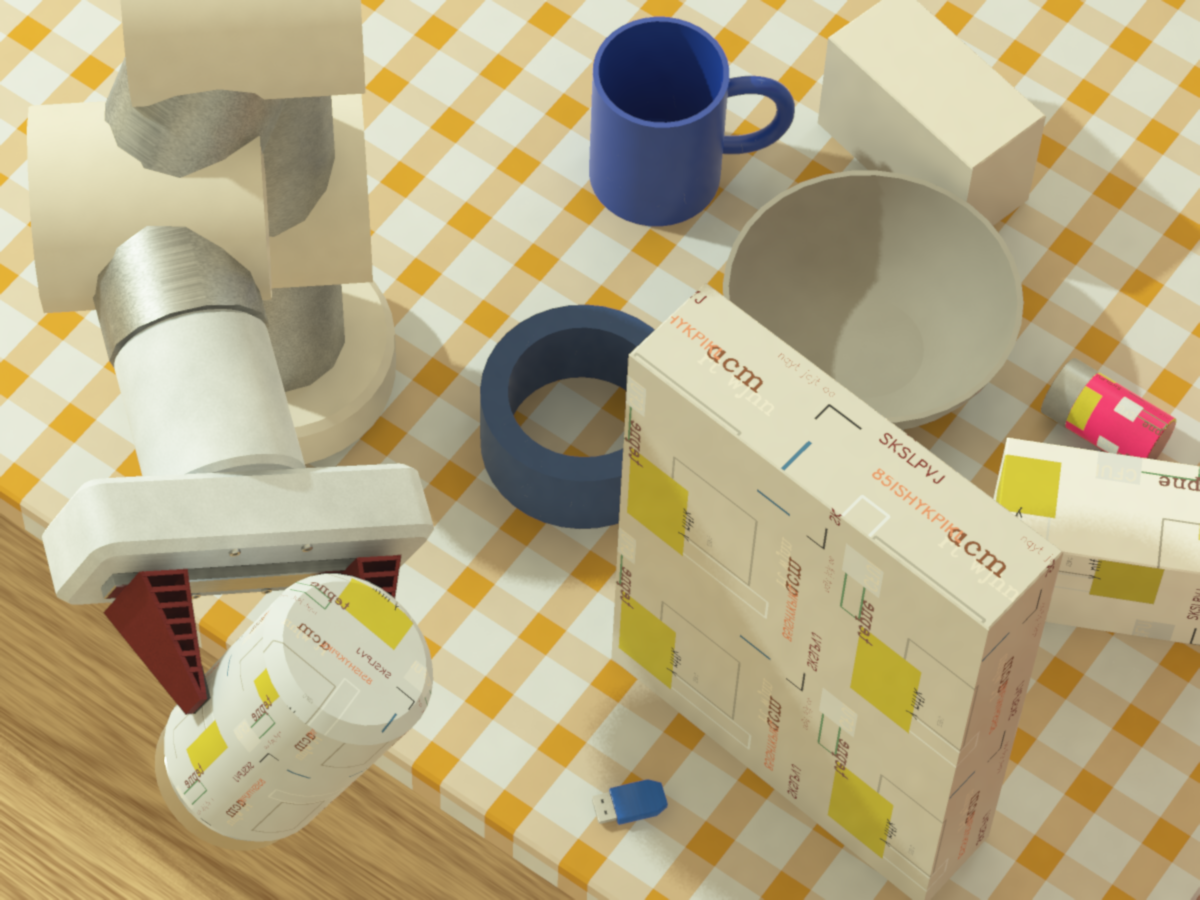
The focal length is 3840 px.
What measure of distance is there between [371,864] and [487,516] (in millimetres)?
768

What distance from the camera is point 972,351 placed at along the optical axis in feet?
6.477

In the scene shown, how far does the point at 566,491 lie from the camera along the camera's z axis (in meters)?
1.905

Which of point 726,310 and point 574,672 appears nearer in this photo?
point 726,310

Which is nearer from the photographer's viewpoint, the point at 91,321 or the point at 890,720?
the point at 890,720

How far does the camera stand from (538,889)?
2.650 m

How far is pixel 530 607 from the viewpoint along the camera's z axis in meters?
1.913

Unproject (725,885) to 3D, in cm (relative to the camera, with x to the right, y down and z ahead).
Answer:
(6.0, 20.8, 183.8)

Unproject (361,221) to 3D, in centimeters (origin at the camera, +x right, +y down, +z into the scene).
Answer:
(-11.2, -10.7, 180.4)

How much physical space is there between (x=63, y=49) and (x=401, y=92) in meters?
0.185

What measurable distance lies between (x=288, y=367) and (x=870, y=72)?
0.342 meters

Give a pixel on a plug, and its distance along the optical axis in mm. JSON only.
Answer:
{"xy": [630, 802], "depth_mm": 1852}

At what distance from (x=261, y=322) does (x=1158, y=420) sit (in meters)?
0.517

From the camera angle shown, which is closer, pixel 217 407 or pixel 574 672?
pixel 217 407

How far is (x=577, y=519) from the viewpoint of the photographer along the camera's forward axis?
6.325 ft

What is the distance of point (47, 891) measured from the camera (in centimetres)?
264.0

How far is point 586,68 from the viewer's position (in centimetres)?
208.2

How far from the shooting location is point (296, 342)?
1.897 metres
